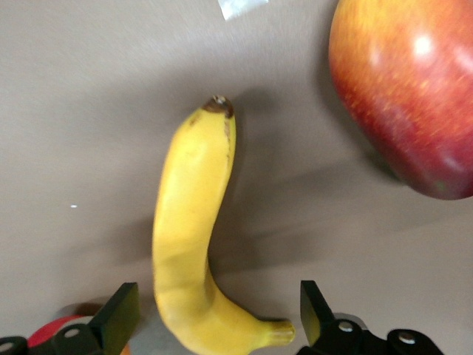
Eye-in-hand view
Suppose the banana at 188,222 was accidentally set down in the large red fruit at 413,97's spot. To return it, should it go right or left in this view?
[1] right [2] left
Answer: [2] left
After rotating the image 180 degrees, does the banana at 188,222 appear to the left of the large red fruit at 413,97?
[1] no [2] yes
Answer: [1] no
If your eyes travel up the frame, which of the large red fruit at 413,97 or the banana at 188,222 is the final one they meet?
[1] the banana [2] the large red fruit
Answer: [2] the large red fruit
